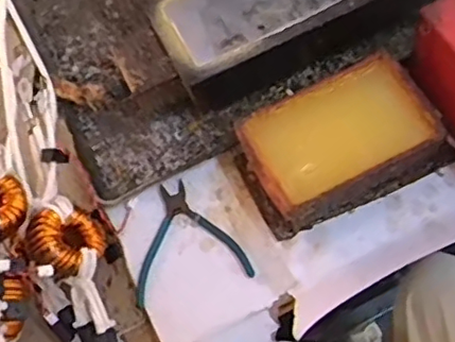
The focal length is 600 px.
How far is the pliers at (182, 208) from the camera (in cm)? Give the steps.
Opposite edges: (181, 180), (141, 308)
Real size across the line of sight ≈ 15.1 cm
Size in the image = √((181 − 141)² + (308 − 180)²) = 134 px
Depth = focal length × real size ÷ size in the image = 600 × 15.1 ÷ 134 = 67.6 cm
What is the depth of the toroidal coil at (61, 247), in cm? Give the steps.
Opposite edges: (24, 242), (107, 242)
Real size across the line of sight ≈ 8.8 cm
Size in the image = 107 − 24 = 83 px
Depth = focal length × real size ÷ size in the image = 600 × 8.8 ÷ 83 = 63.6 cm
